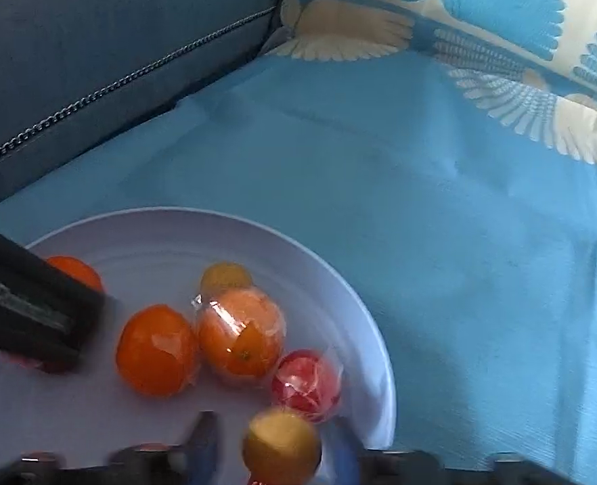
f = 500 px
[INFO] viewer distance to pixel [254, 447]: 12.1 cm.
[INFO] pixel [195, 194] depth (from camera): 31.1 cm.
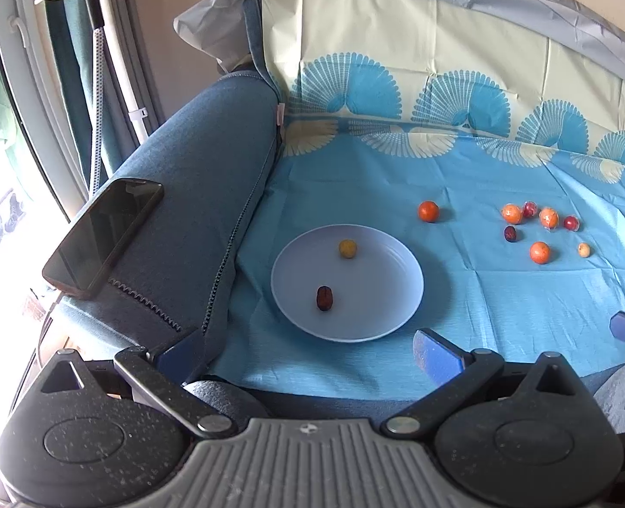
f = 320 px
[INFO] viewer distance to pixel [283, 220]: 53.2 cm.
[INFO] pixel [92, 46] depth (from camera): 51.3 cm.
